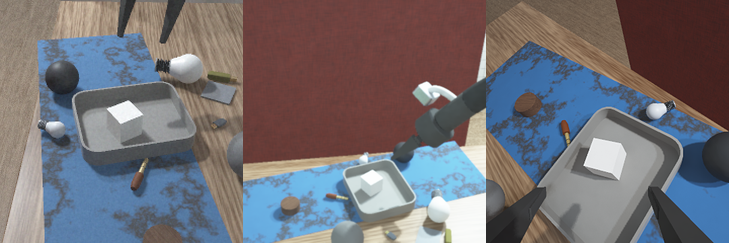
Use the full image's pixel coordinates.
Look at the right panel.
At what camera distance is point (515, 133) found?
0.338 m

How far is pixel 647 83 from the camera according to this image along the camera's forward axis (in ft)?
1.034

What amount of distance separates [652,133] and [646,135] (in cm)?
1.2

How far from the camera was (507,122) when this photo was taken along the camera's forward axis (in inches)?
14.04

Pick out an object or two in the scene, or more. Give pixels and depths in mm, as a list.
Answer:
- cylinder [528,105]: 336 mm
- bulb [659,109]: 261 mm
- plug [566,131]: 297 mm
- block [605,159]: 225 mm
- tray [606,198]: 239 mm

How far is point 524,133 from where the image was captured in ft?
1.091

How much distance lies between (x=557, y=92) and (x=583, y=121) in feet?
0.298

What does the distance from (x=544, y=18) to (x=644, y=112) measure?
16.41 inches

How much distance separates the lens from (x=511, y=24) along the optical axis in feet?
1.802

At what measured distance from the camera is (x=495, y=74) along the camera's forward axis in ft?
1.460

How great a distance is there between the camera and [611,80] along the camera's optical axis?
339mm

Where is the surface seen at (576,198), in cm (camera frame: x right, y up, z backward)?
(-4.1, -10.2, -24.9)

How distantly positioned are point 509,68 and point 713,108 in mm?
791

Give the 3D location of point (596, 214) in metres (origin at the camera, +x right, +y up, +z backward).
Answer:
(-0.013, -0.114, -0.233)

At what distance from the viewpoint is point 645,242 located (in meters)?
0.208
